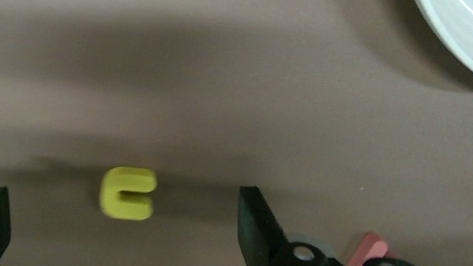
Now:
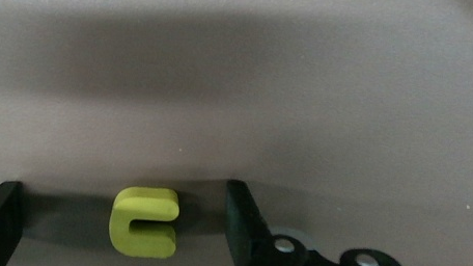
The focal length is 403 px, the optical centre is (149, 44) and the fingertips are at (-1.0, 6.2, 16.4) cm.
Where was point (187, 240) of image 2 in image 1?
[162, 206]
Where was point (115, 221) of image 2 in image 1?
[106, 191]
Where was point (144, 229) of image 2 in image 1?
[128, 197]
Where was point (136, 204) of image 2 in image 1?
[122, 179]
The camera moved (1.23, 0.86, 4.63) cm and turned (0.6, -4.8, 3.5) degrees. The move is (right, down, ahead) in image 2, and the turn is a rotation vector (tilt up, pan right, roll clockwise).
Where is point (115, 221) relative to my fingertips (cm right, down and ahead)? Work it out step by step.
Match in image 1: (106, 191)
Lens distortion: small
Corrected for the turn = (106, 191) rotated by (-0.6, 4.8, -3.5) degrees = (149, 196)
Disparity in x = 149 - 115 = 34 px
Pixels from centre = 149 - 149 = 0 px
Depth = (focal length * move right - pixels from centre * move ahead) / disparity = (403 * 1.23 - 0 * 4.63) / 34 = (495.69 - 0) / 34 = 495.69 / 34 = 14.6 cm
Right of the camera = (x - centre x) * depth / focal length = (115 - 149) * 14.6 / 403 = -1.2 cm
Down from the camera = (y - centre y) * depth / focal length = (221 - 44) * 14.6 / 403 = 6.4 cm
Offset = (right, down, depth) - fingertips = (-1.2, 6.4, 14.6) - (-1.0, 6.2, 16.4) = (-0.2, 0.2, -1.8) cm
If I closed now, would that point be between the fingertips? yes
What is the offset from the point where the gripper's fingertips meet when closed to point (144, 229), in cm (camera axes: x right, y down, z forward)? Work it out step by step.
Match in image 1: (128, 197)
Lens distortion: small
Corrected for the turn = (128, 197) rotated by (-0.6, 4.8, -3.5) degrees = (171, 202)
Disparity in x = 171 - 144 = 27 px
Pixels from centre = 171 - 149 = 22 px
Depth = (focal length * move right - pixels from centre * move ahead) / disparity = (403 * 1.23 - 22 * 4.63) / 27 = (495.69 - 101.86) / 27 = 393.83 / 27 = 14.6 cm
Right of the camera = (x - centre x) * depth / focal length = (144 - 149) * 14.6 / 403 = -0.2 cm
Down from the camera = (y - centre y) * depth / focal length = (229 - 44) * 14.6 / 403 = 6.7 cm
Offset = (right, down, depth) - fingertips = (-0.2, 6.7, 14.6) - (-1.0, 6.2, 16.4) = (0.8, 0.5, -1.8) cm
If I closed now, would that point be between the fingertips? yes
